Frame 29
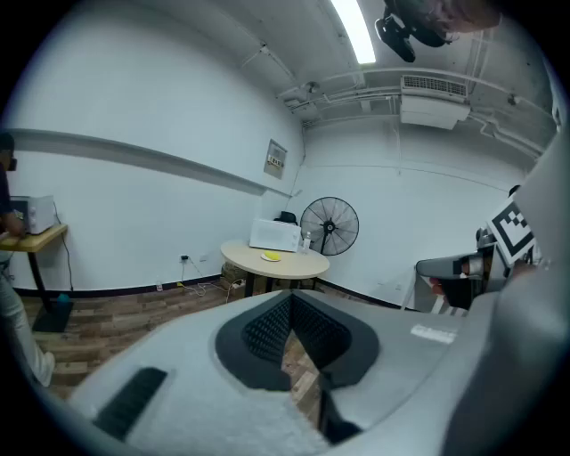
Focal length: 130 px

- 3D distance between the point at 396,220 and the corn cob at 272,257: 1.8 m
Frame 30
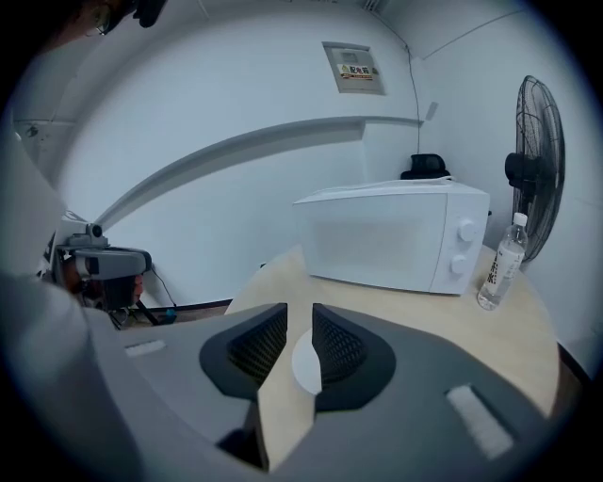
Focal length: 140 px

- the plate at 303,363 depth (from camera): 0.2 m
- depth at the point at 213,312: 1.3 m
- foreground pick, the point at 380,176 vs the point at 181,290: The point at 380,176
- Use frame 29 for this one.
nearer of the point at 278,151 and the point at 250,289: The point at 250,289
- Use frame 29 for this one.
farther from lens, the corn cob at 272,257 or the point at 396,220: The point at 396,220
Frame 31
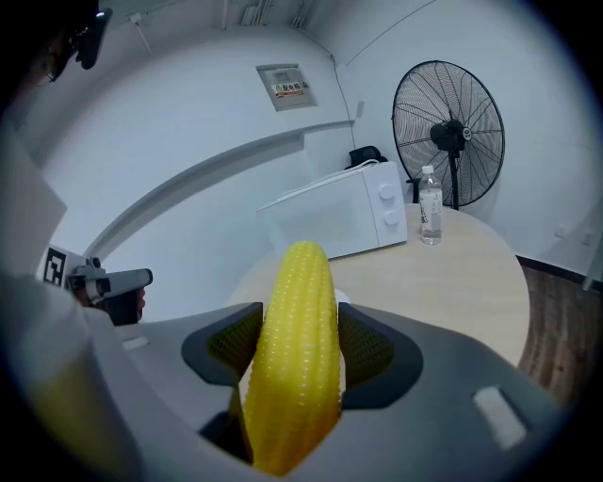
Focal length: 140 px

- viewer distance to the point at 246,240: 1.2 m
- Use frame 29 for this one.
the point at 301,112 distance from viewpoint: 2.1 m
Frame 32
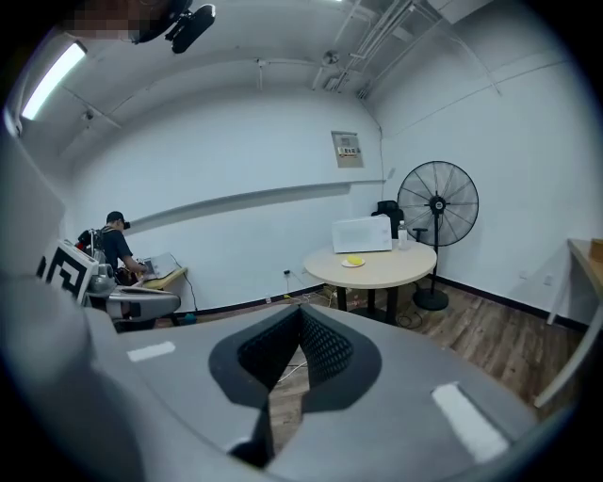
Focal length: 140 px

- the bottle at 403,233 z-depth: 0.9 m
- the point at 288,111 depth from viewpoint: 1.6 m
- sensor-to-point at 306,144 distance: 1.7 m
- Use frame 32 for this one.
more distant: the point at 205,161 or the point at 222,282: The point at 222,282
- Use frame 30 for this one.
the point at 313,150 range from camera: 1.0 m
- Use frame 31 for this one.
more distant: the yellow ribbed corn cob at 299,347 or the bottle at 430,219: The bottle
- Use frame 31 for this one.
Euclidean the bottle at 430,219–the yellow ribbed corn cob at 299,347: 0.5 m
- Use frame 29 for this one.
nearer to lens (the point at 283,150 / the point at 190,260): The point at 190,260
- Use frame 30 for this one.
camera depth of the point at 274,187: 1.1 m
